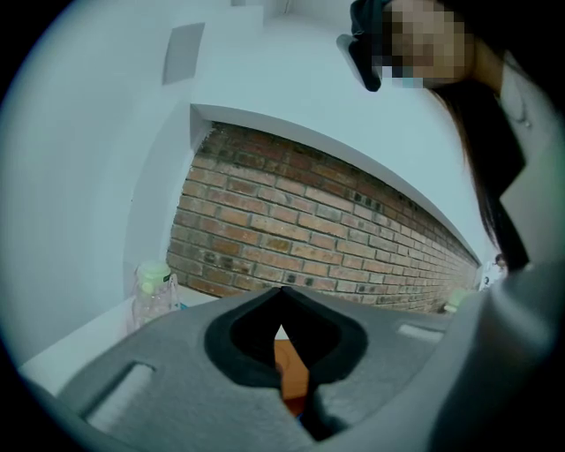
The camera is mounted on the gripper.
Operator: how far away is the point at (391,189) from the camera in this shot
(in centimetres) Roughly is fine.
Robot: 61 cm
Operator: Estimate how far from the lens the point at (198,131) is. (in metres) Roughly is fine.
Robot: 0.42 m
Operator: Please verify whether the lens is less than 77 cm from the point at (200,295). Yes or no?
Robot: yes
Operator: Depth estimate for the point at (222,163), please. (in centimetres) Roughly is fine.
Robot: 48 cm
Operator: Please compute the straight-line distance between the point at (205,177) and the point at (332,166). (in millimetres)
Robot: 540 mm
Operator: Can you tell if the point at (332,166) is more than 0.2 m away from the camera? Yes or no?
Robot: yes
